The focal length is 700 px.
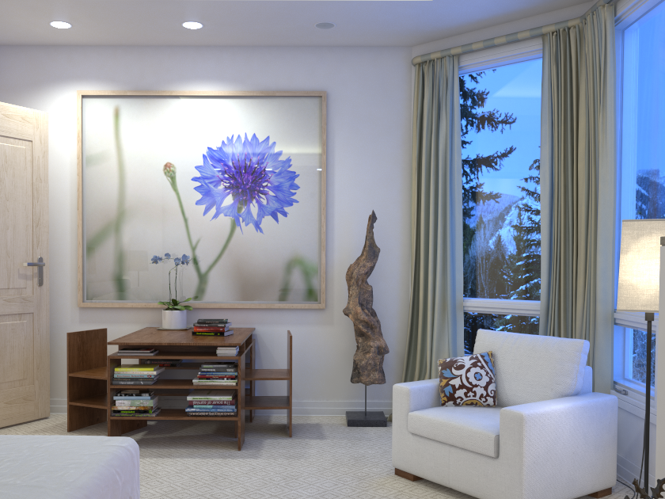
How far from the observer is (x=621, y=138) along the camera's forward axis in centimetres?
376

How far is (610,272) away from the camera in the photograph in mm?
3623

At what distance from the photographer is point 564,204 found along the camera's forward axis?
4.03m

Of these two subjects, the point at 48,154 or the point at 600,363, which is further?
the point at 48,154

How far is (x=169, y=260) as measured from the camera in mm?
4738

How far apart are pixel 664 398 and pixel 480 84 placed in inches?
113

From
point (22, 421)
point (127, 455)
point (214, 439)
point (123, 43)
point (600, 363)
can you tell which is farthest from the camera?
point (123, 43)

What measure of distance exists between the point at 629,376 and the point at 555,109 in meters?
1.55

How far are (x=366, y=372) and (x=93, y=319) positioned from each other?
74.7 inches

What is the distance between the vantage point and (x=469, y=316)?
14.7 feet

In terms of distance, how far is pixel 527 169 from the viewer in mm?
4303

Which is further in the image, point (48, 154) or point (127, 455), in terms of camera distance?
point (48, 154)

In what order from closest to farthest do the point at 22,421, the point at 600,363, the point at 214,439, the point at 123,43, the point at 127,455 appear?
1. the point at 127,455
2. the point at 600,363
3. the point at 214,439
4. the point at 22,421
5. the point at 123,43

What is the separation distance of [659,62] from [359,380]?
2.46m

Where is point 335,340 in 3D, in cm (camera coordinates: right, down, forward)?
(2, 62, 476)

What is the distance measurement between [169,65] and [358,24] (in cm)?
133

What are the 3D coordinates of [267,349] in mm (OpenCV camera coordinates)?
(-441, 684, 4751)

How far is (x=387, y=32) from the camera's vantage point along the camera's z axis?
450 cm

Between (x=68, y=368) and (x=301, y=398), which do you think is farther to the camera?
(x=301, y=398)

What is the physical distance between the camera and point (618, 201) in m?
3.77

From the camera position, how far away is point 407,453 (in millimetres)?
3339

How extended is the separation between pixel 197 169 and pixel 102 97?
80cm

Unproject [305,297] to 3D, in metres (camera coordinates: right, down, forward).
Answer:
(-0.19, 0.33, 4.75)
